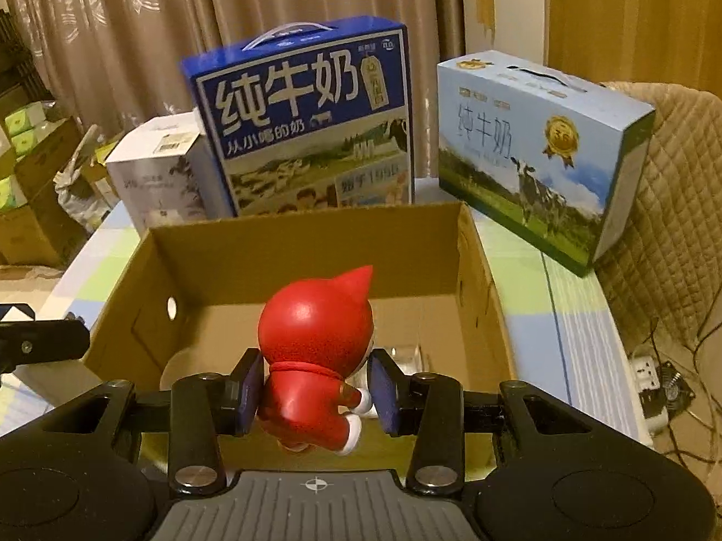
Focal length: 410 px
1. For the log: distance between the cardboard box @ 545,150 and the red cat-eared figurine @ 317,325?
Around 40 centimeters.
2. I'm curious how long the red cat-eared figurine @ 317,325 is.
Around 5 centimeters.
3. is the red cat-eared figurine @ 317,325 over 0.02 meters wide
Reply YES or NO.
YES.
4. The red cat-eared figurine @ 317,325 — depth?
Around 13 centimeters.
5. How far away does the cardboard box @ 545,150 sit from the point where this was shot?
Around 40 centimeters.
